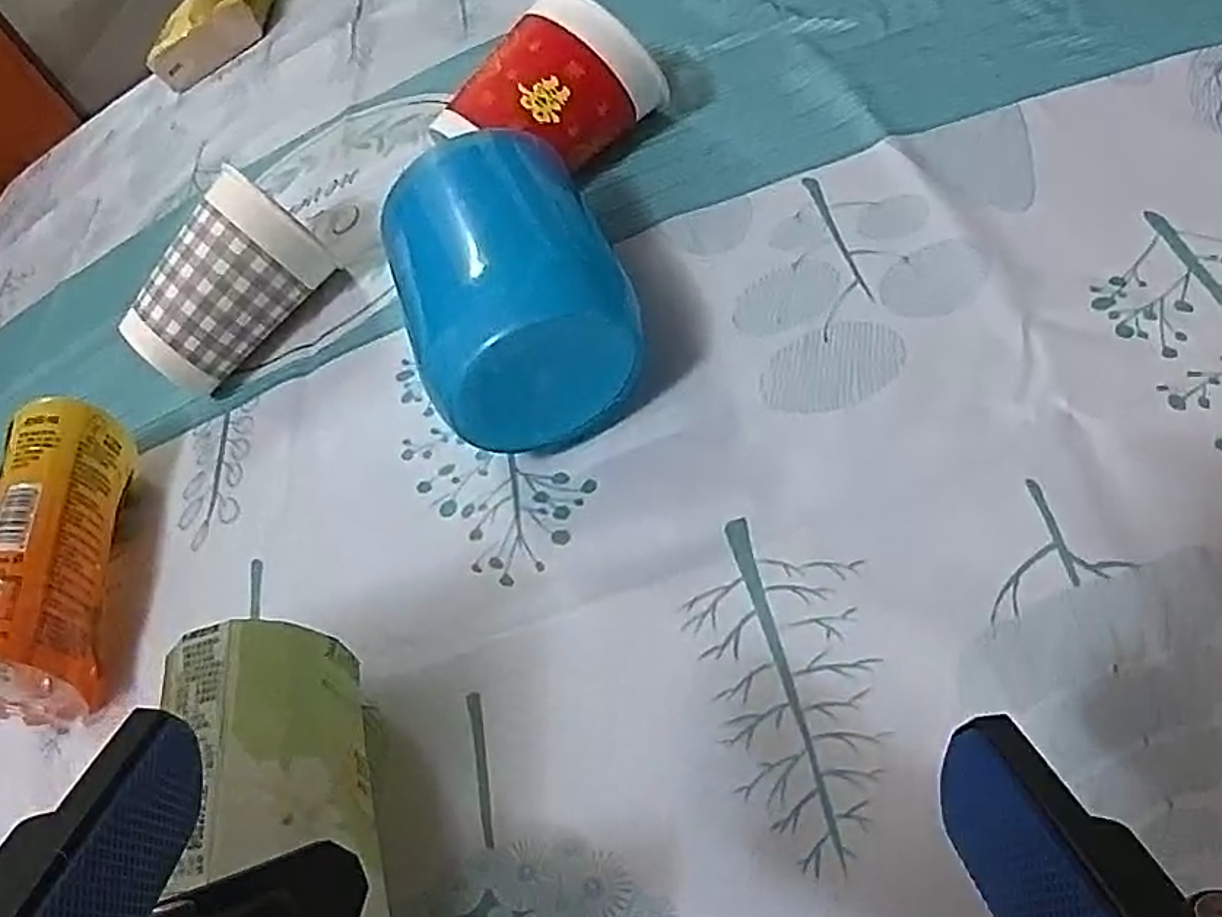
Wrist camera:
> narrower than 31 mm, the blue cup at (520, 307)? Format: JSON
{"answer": false}
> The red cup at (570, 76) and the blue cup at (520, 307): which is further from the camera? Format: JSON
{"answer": "red cup"}
